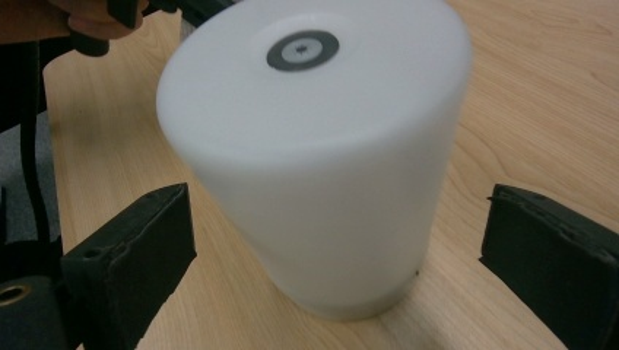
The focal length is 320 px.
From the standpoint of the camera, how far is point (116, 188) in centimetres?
23.8

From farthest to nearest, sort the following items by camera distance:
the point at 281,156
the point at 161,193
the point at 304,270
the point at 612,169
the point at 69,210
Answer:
the point at 69,210 > the point at 612,169 > the point at 304,270 > the point at 161,193 > the point at 281,156

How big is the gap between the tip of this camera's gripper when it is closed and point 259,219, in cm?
3.8

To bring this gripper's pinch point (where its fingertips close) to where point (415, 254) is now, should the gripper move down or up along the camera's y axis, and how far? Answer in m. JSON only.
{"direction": "down", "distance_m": 0.025}

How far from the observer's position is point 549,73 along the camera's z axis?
22.3 centimetres

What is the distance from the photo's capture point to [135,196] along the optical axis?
230 millimetres

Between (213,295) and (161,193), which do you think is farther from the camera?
(213,295)

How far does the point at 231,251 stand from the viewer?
0.19m

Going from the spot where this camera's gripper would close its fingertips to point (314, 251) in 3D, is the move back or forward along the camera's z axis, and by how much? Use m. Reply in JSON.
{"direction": "back", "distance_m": 0.022}

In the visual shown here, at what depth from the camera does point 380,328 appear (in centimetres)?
14.7

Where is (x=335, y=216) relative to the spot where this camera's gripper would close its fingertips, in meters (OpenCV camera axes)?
(-0.003, 0.003, -0.037)

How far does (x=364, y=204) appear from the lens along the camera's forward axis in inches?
2.95

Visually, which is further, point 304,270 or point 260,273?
point 260,273

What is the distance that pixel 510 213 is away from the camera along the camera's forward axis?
0.255 feet

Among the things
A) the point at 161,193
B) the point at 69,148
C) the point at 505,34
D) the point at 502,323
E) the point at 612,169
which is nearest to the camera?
the point at 161,193

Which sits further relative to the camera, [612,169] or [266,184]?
[612,169]

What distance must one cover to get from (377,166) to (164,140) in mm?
238

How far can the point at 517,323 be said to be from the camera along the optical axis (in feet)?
0.45

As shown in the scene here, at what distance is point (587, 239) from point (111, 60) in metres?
0.44

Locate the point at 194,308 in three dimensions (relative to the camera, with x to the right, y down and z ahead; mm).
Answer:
(-61, 72, 170)

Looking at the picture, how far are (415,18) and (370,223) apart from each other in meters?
0.06

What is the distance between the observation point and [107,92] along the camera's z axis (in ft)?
1.07

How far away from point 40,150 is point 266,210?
1609 millimetres

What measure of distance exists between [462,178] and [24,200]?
4.863 feet

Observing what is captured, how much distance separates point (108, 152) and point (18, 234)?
1144 millimetres

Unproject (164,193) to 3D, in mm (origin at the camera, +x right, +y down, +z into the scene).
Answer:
(-38, 5, 83)

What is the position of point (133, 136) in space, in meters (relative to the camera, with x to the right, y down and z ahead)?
(-0.151, -0.033, 0.273)
